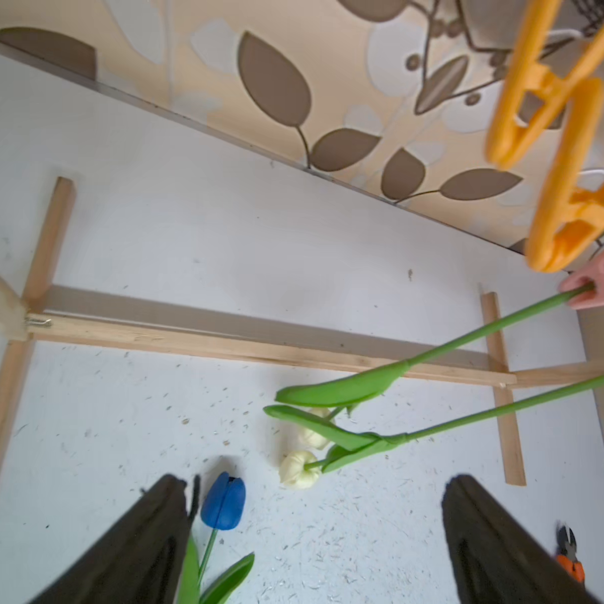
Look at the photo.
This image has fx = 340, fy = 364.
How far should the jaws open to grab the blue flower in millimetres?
35 mm
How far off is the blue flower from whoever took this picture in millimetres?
299 mm
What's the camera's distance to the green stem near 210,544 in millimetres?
304 mm
